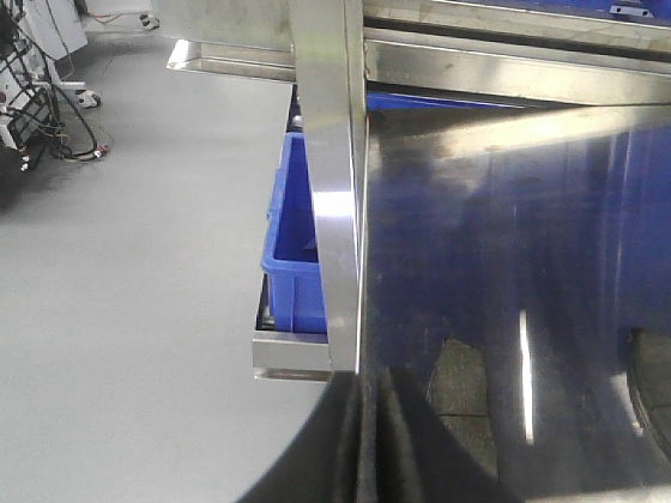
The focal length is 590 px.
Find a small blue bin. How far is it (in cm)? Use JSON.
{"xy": [289, 264], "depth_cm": 81.8}
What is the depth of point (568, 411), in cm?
33.6
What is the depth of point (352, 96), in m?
0.567
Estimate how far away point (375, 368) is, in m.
0.359
